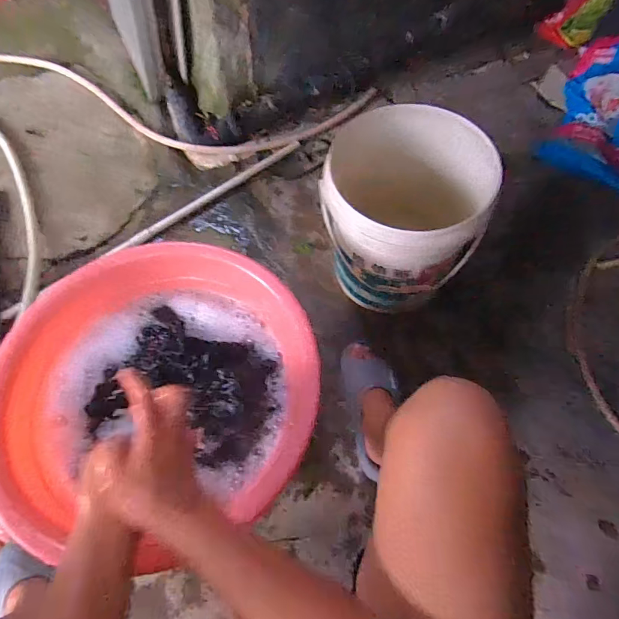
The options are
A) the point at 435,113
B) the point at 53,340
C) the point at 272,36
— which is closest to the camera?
the point at 53,340

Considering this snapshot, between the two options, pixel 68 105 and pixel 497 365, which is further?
pixel 68 105

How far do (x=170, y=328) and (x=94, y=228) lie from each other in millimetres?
562

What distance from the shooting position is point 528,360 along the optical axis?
1.019 metres

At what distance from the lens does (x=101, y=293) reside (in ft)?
2.282

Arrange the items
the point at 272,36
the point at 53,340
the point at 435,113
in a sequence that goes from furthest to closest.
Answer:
the point at 272,36, the point at 435,113, the point at 53,340

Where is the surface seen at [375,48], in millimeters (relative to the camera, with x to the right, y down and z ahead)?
(192, -764, 1178)

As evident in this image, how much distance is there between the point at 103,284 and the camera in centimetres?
69.8

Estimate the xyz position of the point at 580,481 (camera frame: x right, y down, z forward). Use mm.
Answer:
(550, 346, 869)

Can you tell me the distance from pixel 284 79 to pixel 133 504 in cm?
113.2

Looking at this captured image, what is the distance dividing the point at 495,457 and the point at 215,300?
20.55 inches

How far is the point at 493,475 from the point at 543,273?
107.7 centimetres

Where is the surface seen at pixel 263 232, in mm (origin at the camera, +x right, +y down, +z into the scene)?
(-123, -206, 1092)

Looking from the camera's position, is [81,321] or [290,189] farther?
[290,189]

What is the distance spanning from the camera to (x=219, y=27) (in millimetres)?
952

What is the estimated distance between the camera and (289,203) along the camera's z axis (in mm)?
1114

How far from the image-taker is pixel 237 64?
107.1 cm

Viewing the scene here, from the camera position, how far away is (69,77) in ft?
4.376

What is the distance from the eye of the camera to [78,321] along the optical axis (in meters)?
0.678

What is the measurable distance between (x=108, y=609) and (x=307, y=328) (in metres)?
0.376

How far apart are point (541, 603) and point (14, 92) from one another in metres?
1.921

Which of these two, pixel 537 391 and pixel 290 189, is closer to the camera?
pixel 537 391

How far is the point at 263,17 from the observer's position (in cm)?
104.6
